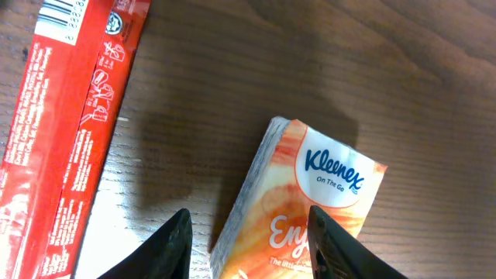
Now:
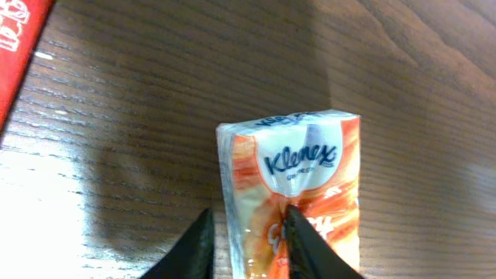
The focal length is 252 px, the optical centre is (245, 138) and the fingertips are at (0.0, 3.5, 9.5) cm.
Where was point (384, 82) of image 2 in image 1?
[407, 101]
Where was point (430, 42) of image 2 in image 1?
[453, 57]
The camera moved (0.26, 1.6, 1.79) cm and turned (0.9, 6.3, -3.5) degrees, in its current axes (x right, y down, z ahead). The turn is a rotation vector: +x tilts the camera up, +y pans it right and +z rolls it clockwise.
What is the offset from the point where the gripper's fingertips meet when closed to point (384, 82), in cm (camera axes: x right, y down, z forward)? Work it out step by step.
In image 1: (407, 101)
Lens distortion: small
With the camera's turn undone = (407, 101) rotated by (-0.9, -6.3, 3.5) degrees = (372, 116)
Parallax in y = 116 - 82 = 34 px
Pixels from centre = 116 - 138 = -22 px
Depth = (focal length · move down - pixels from centre · move ahead) / parallax = (252 · 1.6 - (-22) · 1.79) / 34 = (403.2 - (-39.38)) / 34 = 442.58 / 34 = 13.0 cm
Right of the camera = (x - centre x) · depth / focal length = (384 - 245) · 13.0 / 252 = 7.2 cm
Down from the camera = (y - centre y) · depth / focal length = (82 - 138) · 13.0 / 252 = -2.9 cm
Offset = (right, down, depth) - fingertips = (7.2, -2.9, 13.0) - (0.0, 3.5, 9.5) = (7.2, -6.4, 3.5) cm
Is that point where the fingertips would close? no
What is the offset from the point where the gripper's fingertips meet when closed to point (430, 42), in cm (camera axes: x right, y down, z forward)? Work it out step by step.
In image 1: (453, 57)
Lens distortion: small
With the camera's turn undone = (453, 57) rotated by (-0.9, -6.3, 3.5) degrees = (413, 78)
Parallax in y = 78 - 42 = 36 px
Pixels from centre = 78 - 138 = -60 px
Depth = (focal length · move down - pixels from centre · move ahead) / parallax = (252 · 1.6 - (-60) · 1.79) / 36 = (403.2 - (-107.4)) / 36 = 510.6 / 36 = 14.2 cm
Right of the camera = (x - centre x) · depth / focal length = (430 - 245) · 14.2 / 252 = 10.4 cm
Down from the camera = (y - centre y) · depth / focal length = (42 - 138) · 14.2 / 252 = -5.4 cm
Offset = (right, down, depth) - fingertips = (10.4, -5.4, 14.2) - (0.0, 3.5, 9.5) = (10.4, -8.9, 4.7) cm
Is that point where the fingertips would close? no
